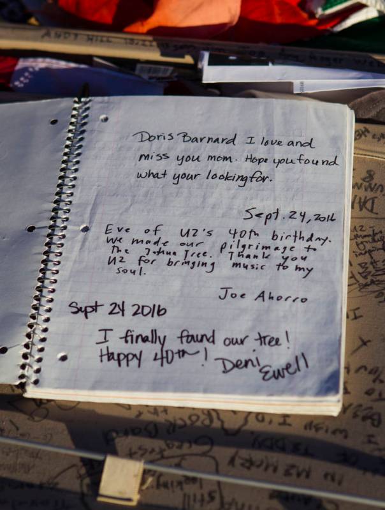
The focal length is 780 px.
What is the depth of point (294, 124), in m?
0.579
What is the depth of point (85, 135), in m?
0.595
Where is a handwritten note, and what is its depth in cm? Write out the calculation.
Position in the image: (204, 253)
Edge pixels: (122, 399), (288, 103)
Apparent span = sqrt((288 - 122)^2 + (399 - 103)^2) = 339 px
Real span: about 23.7 cm
Depth = focal length * real span / apparent span = 780 * 23.7 / 339 = 54.5 cm
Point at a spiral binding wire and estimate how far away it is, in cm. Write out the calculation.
Position in the image: (54, 246)
Edge pixels: (23, 383), (82, 100)
Apparent span = sqrt((82 - 23)^2 + (383 - 100)^2) = 289 px
Real span: about 20.5 cm
Depth = focal length * real span / apparent span = 780 * 20.5 / 289 = 55.3 cm
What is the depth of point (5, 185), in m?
0.585
